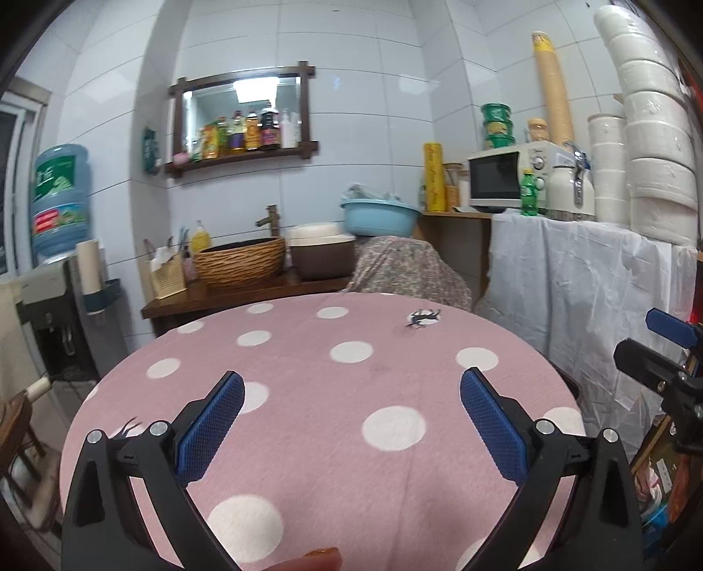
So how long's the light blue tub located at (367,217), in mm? roughly 291 millimetres
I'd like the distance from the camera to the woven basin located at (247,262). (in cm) roughly 86.8 centimetres
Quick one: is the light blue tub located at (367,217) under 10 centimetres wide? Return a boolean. false
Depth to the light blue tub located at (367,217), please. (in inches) roughly 40.0 inches
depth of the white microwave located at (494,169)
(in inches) roughly 34.9 inches
